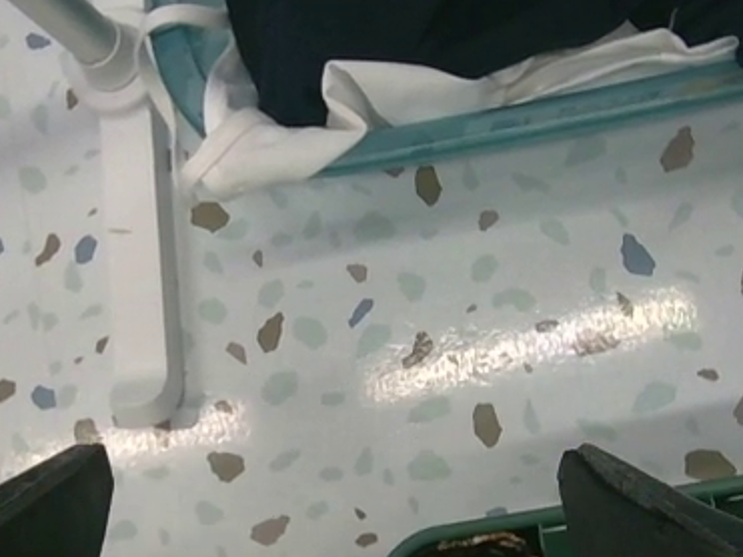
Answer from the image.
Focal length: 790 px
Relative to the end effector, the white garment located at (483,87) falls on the right.
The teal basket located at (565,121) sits 20.1cm from the gripper's fingertips.
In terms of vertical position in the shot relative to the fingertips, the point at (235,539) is further down.
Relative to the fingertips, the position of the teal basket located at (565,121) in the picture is higher.
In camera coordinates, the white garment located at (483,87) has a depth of 30.2cm.
